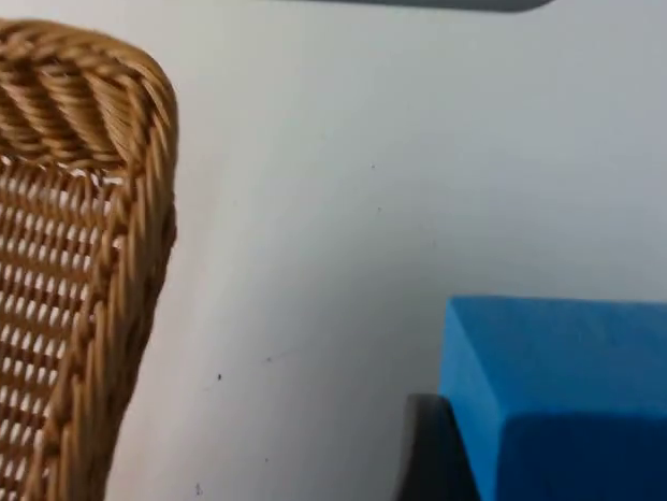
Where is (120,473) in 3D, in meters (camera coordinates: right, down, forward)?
(-0.123, 0.129, 0.379)

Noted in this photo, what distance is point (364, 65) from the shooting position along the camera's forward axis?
0.43m

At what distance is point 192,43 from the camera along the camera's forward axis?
1.482ft

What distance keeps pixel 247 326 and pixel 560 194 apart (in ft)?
0.66

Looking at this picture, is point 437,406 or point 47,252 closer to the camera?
point 437,406

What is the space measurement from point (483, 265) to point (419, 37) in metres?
0.16

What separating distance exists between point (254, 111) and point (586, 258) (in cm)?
22.6

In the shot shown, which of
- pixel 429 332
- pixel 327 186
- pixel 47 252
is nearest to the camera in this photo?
pixel 47 252

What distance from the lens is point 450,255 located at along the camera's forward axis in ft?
1.27

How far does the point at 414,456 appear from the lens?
0.09 meters

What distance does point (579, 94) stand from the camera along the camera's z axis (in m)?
0.40

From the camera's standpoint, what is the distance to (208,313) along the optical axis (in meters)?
0.40

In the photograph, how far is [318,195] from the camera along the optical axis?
409 millimetres

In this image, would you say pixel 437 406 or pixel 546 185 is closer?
pixel 437 406

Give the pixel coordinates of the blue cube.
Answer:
(570, 398)

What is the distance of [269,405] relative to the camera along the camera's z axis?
0.38m

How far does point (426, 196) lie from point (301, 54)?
0.13 metres

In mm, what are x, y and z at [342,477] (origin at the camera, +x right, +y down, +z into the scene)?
(5, 126, 361)
